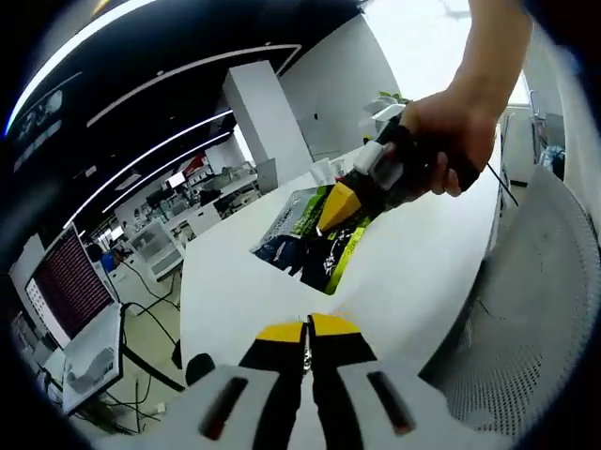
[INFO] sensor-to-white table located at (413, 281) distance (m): 0.28
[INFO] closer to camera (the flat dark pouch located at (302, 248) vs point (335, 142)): flat dark pouch located at (302, 248)
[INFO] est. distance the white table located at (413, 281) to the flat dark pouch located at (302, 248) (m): 0.21
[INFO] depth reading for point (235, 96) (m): 2.55
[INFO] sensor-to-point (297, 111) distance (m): 3.59
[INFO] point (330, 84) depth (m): 2.67
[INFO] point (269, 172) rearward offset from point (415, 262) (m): 1.98
